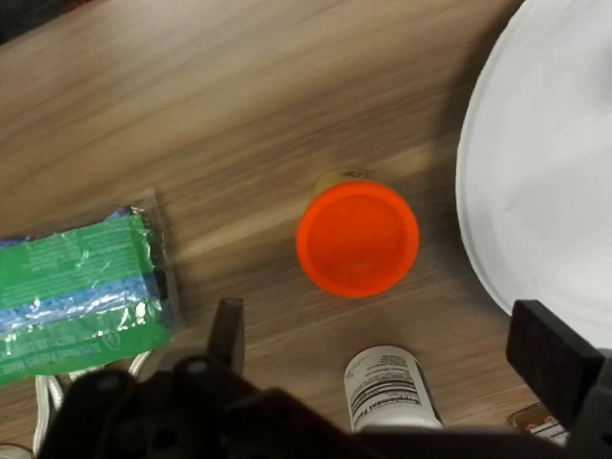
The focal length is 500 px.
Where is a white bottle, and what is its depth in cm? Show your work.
Location: (391, 387)
Edge pixels: (345, 389), (426, 385)
Apparent size = sqrt((426 - 345)^2 + (389 - 385)^2) = 81 px
True size ≈ 4.4 cm
Distance from the camera = focal length * true size / apparent size = 500 * 4.4 / 81 = 27.2 cm
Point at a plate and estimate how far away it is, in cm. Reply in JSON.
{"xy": [582, 225], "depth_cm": 25.9}
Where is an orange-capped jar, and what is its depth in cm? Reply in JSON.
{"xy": [356, 238], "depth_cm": 18.9}
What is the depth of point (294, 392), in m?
0.306
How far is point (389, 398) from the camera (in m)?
0.248
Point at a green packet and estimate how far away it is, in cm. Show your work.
Location: (50, 298)
Edge pixels: (31, 238), (68, 372)
Apparent size = sqrt((68 - 31)^2 + (372 - 238)^2) = 139 px
True size ≈ 7.0 cm
Distance from the camera = focal length * true size / apparent size = 500 * 7.0 / 139 = 25.2 cm
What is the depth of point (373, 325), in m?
0.286
